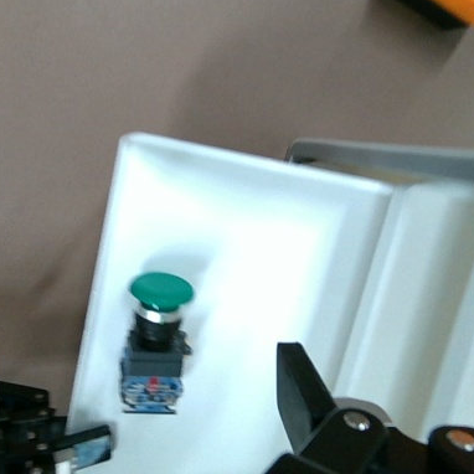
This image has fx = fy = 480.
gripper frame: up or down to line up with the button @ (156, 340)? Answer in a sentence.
Move the gripper down.
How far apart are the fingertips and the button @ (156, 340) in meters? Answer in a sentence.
That's about 0.111 m.
